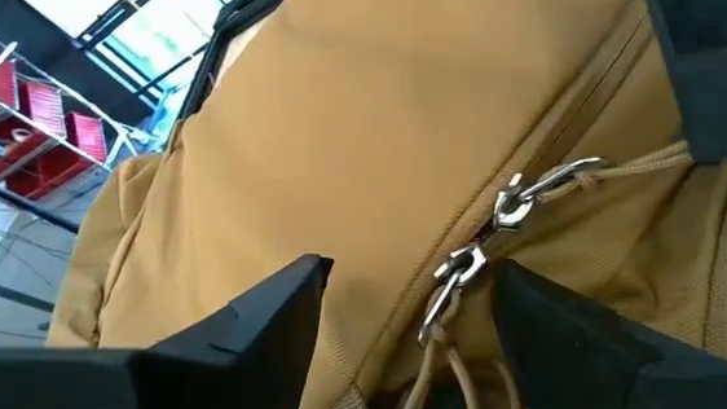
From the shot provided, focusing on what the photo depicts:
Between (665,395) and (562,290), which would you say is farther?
(562,290)

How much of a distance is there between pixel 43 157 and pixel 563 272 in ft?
12.966

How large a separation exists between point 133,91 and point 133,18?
0.573m

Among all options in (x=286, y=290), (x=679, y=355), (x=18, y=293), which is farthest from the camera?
(x=18, y=293)

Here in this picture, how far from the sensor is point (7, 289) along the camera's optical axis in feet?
7.454

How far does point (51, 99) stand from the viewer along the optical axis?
3.166 meters

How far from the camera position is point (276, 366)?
7.0cm

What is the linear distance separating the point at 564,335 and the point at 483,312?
0.044 metres

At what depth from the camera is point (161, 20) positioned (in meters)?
3.132

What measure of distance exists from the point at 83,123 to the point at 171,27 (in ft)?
3.398

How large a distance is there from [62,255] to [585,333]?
3.271 m

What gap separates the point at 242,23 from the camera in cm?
62.7

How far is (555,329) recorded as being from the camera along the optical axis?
75 millimetres

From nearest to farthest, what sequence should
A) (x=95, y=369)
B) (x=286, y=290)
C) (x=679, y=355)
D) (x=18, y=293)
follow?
(x=95, y=369), (x=679, y=355), (x=286, y=290), (x=18, y=293)

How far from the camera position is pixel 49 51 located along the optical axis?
3097 millimetres

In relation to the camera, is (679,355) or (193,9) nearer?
(679,355)

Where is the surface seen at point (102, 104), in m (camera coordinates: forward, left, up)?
(3.401, 2.115, 0.813)

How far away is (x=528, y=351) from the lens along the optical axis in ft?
0.277

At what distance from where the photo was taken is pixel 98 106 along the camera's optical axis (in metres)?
3.407

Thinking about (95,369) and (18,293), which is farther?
(18,293)

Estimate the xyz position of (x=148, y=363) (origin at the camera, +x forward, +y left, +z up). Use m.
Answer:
(0.036, 0.018, -0.014)

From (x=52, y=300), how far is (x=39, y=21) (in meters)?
2.001

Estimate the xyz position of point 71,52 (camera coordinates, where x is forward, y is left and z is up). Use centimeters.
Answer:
(315.3, 219.5, 114.4)
